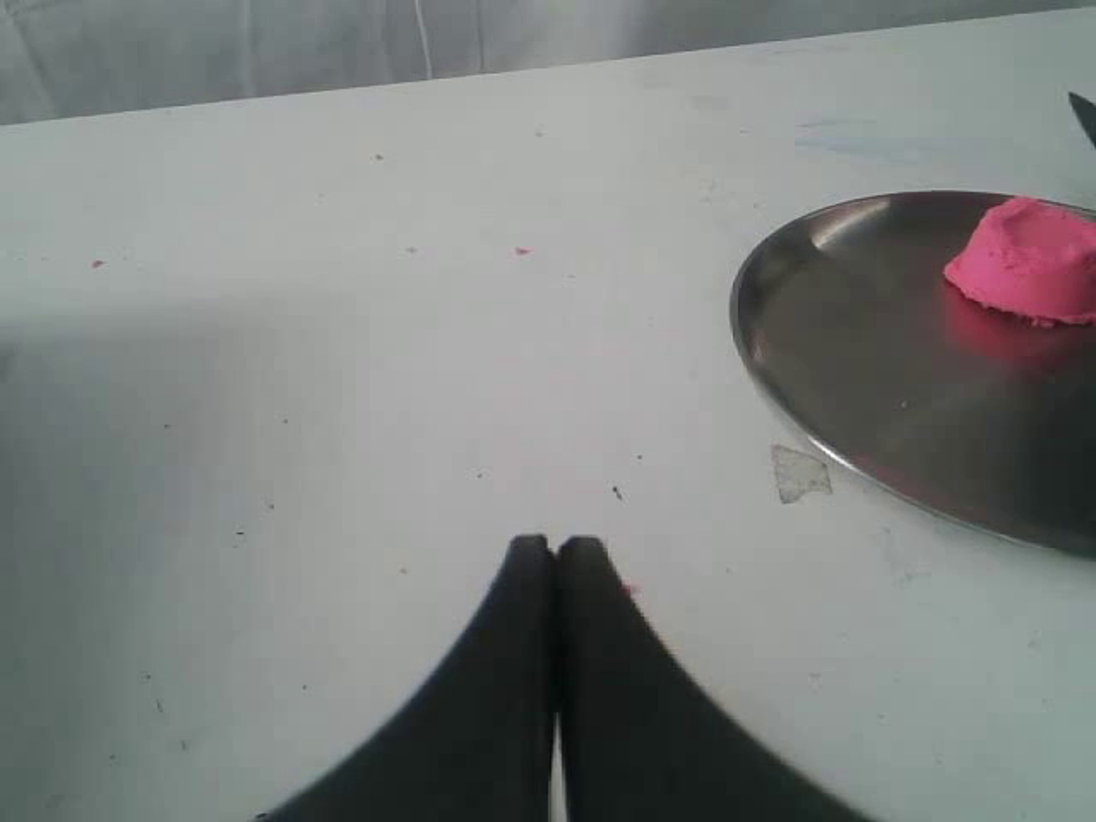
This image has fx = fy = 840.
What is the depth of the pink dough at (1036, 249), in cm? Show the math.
Actual size ≈ 5.3 cm
Edge pixels: (1014, 312), (1052, 206)
Apparent size = √((1052 - 1014)² + (312 - 206)²) = 113 px
Depth = focal length · actual size / apparent size = 840 · 5.3 / 113 = 39.4 cm
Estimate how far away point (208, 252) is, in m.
0.481
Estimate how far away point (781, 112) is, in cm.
63.9
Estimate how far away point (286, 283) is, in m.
0.450
